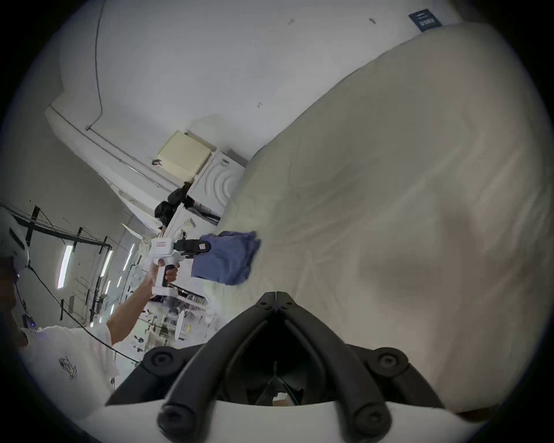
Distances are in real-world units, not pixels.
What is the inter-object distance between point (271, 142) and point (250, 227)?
2.953 ft

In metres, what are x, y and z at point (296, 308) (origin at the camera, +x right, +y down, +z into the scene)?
(0.011, 0.050, 0.085)

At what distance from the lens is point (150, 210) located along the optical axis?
94.16 inches

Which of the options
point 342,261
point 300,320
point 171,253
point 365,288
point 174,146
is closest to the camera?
point 300,320

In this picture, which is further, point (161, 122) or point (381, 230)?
point (161, 122)

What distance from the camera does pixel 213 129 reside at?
1.337 metres

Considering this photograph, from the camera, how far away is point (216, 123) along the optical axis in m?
1.266

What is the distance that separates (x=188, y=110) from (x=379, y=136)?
1632 millimetres

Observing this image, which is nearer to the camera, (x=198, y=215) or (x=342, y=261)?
(x=342, y=261)

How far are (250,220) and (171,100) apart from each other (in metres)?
1.526

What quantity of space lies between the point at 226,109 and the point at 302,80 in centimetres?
66.5

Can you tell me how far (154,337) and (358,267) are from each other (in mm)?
3960

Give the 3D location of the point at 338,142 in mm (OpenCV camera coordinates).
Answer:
(153, -197, 360)

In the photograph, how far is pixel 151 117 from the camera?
4.116 ft

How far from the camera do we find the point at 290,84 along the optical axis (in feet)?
2.666

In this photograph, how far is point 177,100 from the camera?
41.49 inches

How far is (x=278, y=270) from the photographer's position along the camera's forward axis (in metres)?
0.316

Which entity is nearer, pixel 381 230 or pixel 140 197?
pixel 381 230

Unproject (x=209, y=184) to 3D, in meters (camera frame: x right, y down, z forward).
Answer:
(-0.579, -0.319, 1.297)

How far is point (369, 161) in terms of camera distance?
247 millimetres

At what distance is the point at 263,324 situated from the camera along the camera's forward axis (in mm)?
74

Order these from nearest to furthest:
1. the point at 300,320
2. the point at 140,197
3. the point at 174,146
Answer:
the point at 300,320
the point at 174,146
the point at 140,197

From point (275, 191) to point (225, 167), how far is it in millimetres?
1082
